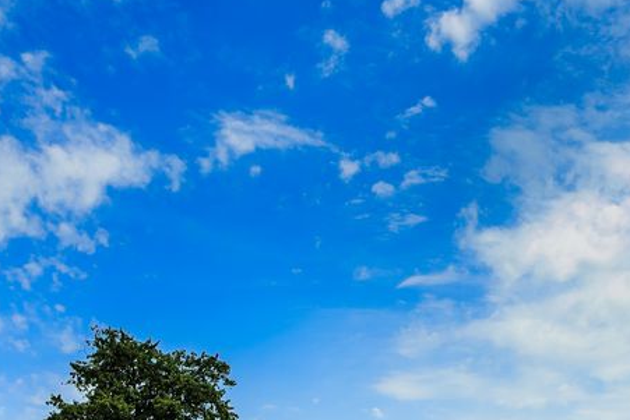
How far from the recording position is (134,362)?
48.4 meters

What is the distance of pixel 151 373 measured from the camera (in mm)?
48231

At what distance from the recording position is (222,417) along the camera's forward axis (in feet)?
158

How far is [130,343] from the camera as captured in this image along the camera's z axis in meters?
48.9

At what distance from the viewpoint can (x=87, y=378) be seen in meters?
48.0
